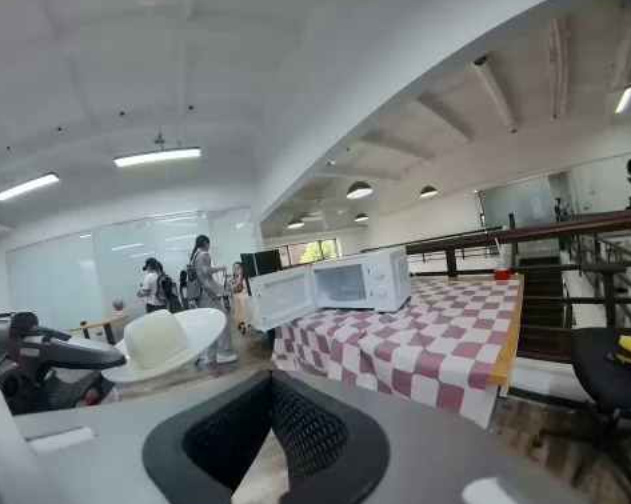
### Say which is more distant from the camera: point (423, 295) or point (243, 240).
Point (243, 240)

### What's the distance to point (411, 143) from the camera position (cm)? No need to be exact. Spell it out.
Five hundred four centimetres

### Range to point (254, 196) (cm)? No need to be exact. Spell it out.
Four hundred one centimetres

